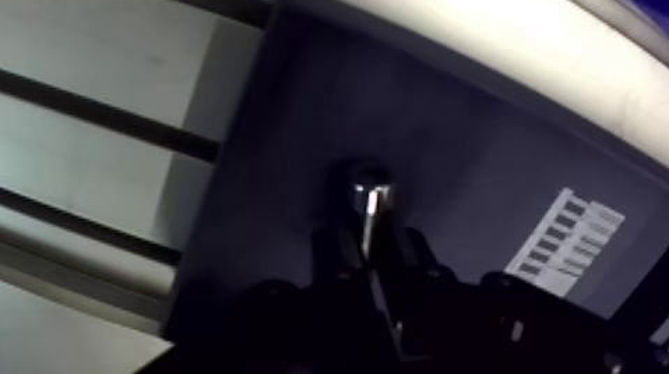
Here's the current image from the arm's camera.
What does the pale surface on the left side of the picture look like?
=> It is a smooth, light grey surface crossed by long dark slots.
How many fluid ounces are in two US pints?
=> Two US pints contain 32 US fluid ounces.
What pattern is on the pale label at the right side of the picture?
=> Rows of dark marks
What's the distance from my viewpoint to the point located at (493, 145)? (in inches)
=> 6.8 inches
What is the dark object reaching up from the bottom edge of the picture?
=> A robot gripper
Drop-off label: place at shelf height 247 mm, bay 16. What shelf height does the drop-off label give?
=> 247 mm
